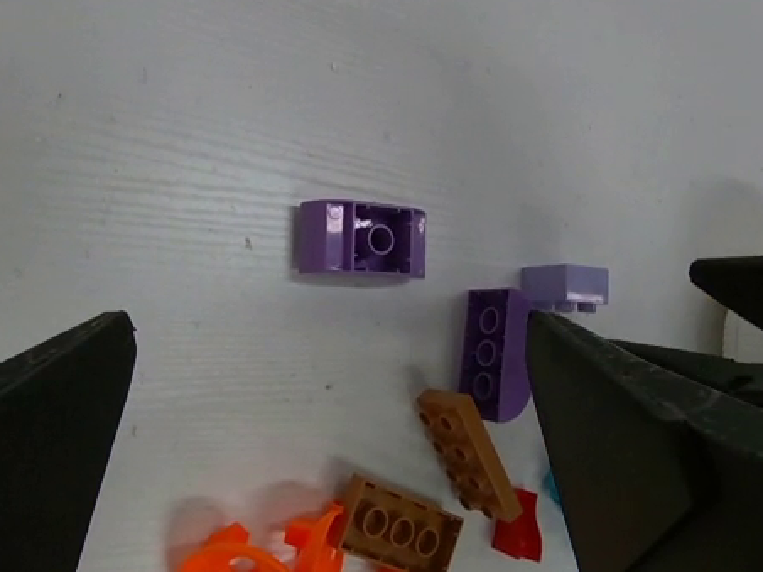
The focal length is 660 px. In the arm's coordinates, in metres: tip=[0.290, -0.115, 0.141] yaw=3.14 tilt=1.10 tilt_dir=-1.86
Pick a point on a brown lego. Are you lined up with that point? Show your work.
Brown lego: at (471, 463)
Where the gripper would land if lowered vertically: (175, 336)
Offset right in the picture ≈ 0.132 m
Offset up in the picture ≈ -0.058 m
Picture right, in the arm's axes = (cos(yaw), sin(yaw)) = (cos(3.14), sin(3.14)) = (-1.000, 0.002)
Picture up, in the arm's axes = (-sin(yaw), cos(yaw)) = (-0.002, -1.000)
Move = offset right × picture right + offset up × picture up = 0.132 × (-1.000, 0.002) + (-0.058) × (-0.002, -1.000) = (-0.132, 0.058) m
New position = tip + move = (0.290, -0.115) + (-0.132, 0.058) = (0.158, -0.057) m
Length of the move = √((-0.132)² + 0.058²) = 0.144 m
Lined up (within 0.02 m)? 0.144 ≥ 0.02, so no
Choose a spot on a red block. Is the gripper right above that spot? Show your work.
Red block: at (517, 539)
Where the gripper would land if lowered vertically: (175, 336)
Offset right in the picture ≈ 0.171 m
Offset up in the picture ≈ -0.101 m
Picture right, in the arm's axes = (cos(yaw), sin(yaw)) = (cos(3.14), sin(3.14)) = (-1.000, 0.002)
Picture up, in the arm's axes = (-sin(yaw), cos(yaw)) = (-0.002, -1.000)
Move = offset right × picture right + offset up × picture up = 0.171 × (-1.000, 0.002) + (-0.101) × (-0.002, -1.000) = (-0.171, 0.101) m
New position = tip + move = (0.290, -0.115) + (-0.171, 0.101) = (0.119, -0.014) m
Length of the move = √((-0.171)² + 0.101²) = 0.199 m
Lined up (within 0.02 m)? 0.199 ≥ 0.02, so no
